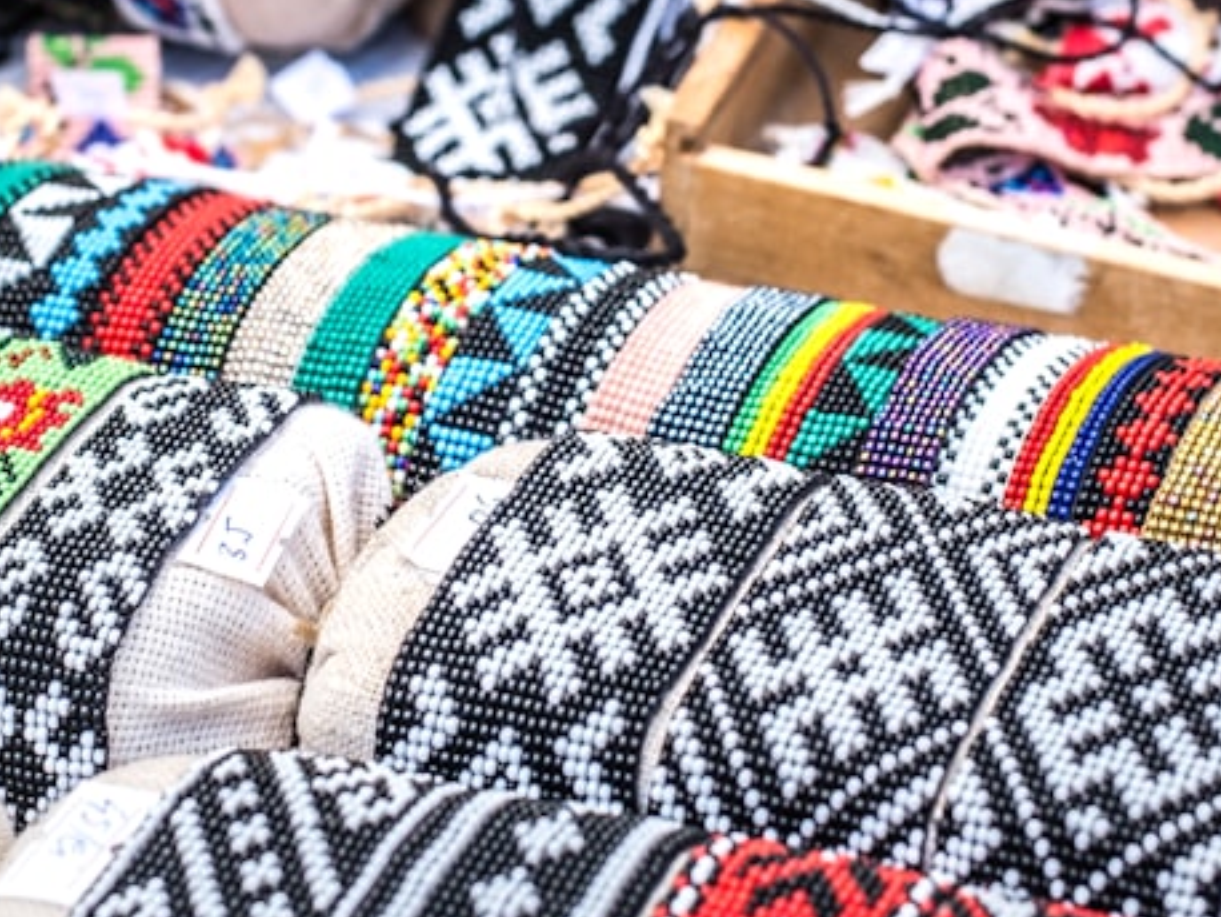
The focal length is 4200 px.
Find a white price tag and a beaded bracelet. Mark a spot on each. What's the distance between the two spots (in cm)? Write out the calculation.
White price tag: pixel (75, 846), depth ≈ 68.3 cm
Beaded bracelet: pixel (582, 614), depth ≈ 72.3 cm
Gap in the image plane ≈ 8.9 cm
Depth gap = 72.3 − 68.3 = 4.0 cm
Straight-line distance = √(gap in the image plane² + depth gap²) = √(8.9² + 4.0²) = 9.8 cm
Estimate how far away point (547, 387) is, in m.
0.806
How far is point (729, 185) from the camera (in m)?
0.952
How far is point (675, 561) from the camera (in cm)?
73.1
